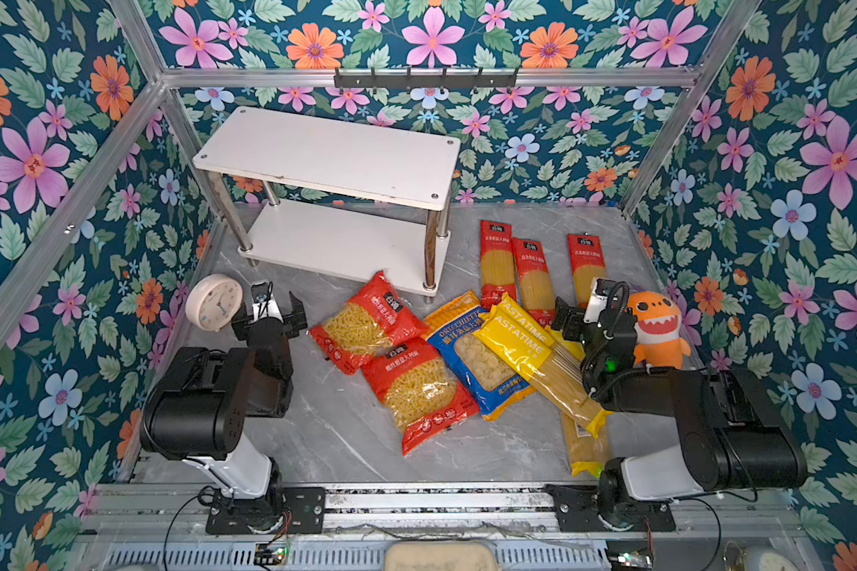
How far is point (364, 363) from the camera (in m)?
0.90
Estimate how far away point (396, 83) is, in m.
0.94
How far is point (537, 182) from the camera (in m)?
1.22
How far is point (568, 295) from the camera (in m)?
1.04
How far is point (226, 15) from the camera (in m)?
0.86
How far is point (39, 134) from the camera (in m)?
0.67
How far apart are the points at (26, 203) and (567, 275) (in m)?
1.09
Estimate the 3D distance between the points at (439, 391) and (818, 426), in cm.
63.7
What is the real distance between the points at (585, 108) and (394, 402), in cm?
80.6
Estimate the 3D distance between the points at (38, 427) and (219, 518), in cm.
32.7
